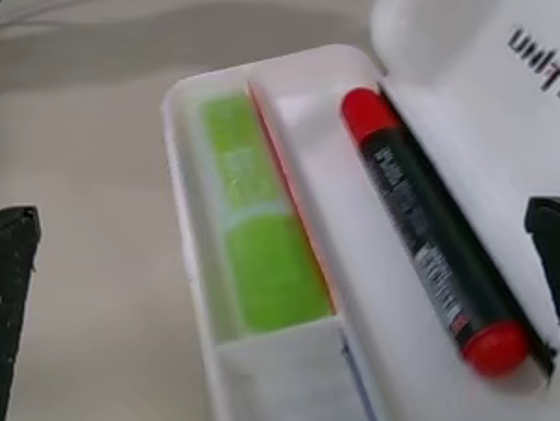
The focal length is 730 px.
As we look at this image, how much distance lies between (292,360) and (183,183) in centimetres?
8.7

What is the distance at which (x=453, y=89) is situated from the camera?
255 millimetres

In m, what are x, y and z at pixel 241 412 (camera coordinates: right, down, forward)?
(-0.011, 0.056, 0.207)

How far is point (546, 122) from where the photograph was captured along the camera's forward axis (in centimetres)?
21.2

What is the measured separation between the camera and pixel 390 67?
0.957ft

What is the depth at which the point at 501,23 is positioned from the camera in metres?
0.229

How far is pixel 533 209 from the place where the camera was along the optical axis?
4.09 inches

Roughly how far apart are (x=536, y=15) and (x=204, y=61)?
0.567 ft

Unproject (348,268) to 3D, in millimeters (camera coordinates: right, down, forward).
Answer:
(22, 19, 248)

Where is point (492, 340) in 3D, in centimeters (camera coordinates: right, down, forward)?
(5.5, 3.3, 19.5)

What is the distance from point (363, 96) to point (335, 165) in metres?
0.028

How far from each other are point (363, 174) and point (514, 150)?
0.219 feet

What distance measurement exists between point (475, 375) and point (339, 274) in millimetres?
55

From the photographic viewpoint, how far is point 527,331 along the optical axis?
19.8cm

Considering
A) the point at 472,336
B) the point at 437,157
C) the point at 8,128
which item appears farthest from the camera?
the point at 8,128

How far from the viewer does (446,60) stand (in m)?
0.258

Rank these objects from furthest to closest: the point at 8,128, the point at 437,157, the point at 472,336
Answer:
1. the point at 8,128
2. the point at 437,157
3. the point at 472,336

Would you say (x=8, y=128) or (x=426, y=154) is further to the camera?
(x=8, y=128)

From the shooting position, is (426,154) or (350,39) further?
(350,39)

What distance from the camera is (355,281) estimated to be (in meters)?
0.244

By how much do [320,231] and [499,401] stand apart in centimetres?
8.4

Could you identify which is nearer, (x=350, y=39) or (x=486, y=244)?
(x=486, y=244)

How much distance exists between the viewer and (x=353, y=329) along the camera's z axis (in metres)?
0.228
